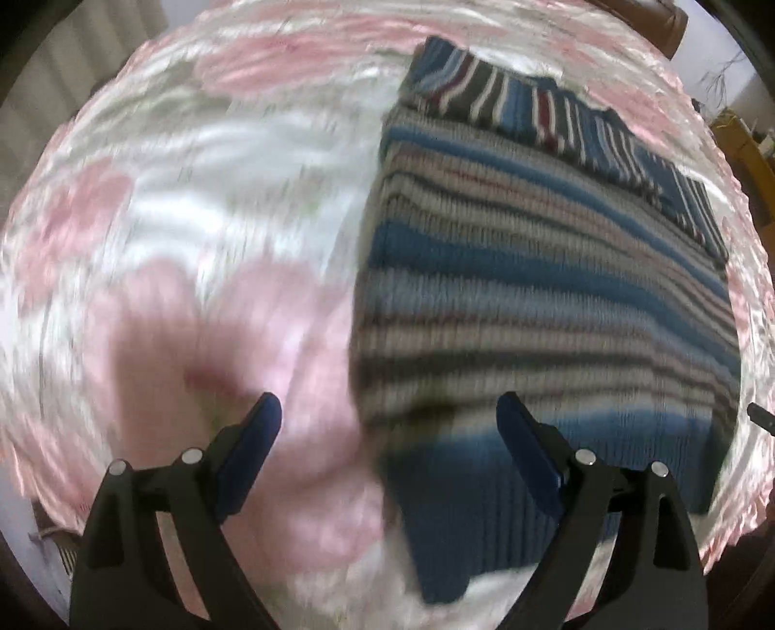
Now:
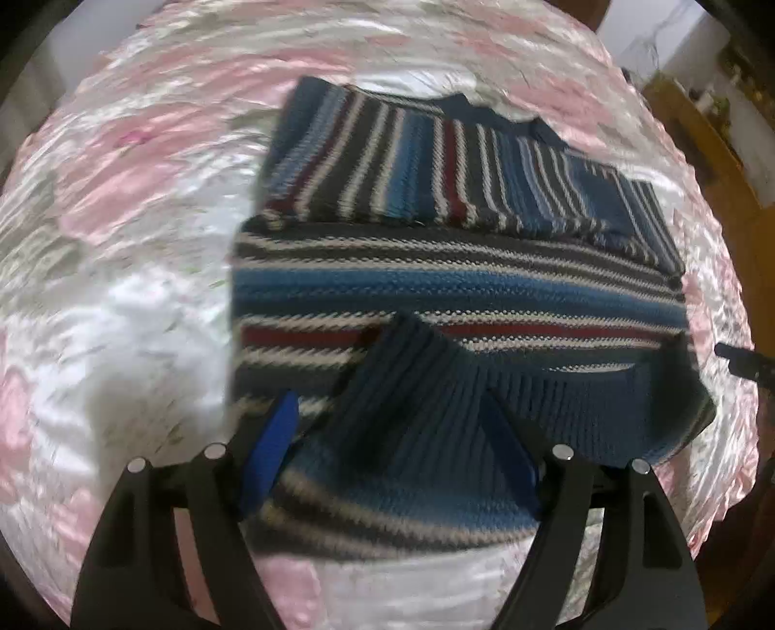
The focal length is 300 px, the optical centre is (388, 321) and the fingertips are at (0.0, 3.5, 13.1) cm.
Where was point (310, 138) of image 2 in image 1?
[444, 71]
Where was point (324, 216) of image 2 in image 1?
[457, 115]
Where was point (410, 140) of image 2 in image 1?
[515, 92]
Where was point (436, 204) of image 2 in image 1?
[536, 130]
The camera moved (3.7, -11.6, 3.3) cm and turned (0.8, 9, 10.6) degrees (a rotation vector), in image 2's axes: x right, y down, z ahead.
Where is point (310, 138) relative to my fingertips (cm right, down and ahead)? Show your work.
In image 1: (444, 71)
Lens distortion: too large to triangulate
Estimated depth ≈ 20.8 cm
Right of the camera ≈ -6.4 cm
Down from the camera ≈ -15.1 cm
From the fingertips = (right, down, depth) − fingertips = (-6.4, -15.1, 20.8) − (0.0, 3.5, 13.1) = (-6.4, -18.6, 7.7) cm
Would the fingertips close on that exact spot? no
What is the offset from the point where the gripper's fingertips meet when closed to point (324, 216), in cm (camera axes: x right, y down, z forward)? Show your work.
In image 1: (457, 115)
Lens distortion: too large to triangulate
Estimated depth ≈ 19.2 cm
Right of the camera ≈ -4.3 cm
Down from the camera ≈ -7.1 cm
From the fingertips = (right, down, depth) − fingertips = (-4.3, -7.1, 19.2) − (0.0, 3.5, 13.1) = (-4.3, -10.6, 6.1) cm
Would the fingertips close on that exact spot? no
